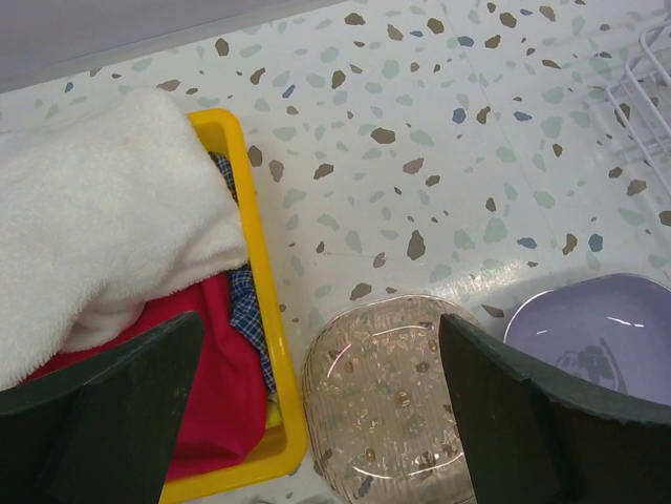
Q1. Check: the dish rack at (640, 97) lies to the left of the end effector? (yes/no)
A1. No

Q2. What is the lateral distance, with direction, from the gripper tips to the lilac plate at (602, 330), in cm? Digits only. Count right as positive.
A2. 20.9

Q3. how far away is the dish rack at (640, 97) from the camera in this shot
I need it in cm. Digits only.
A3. 37.0

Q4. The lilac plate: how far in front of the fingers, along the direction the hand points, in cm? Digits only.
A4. 8.3

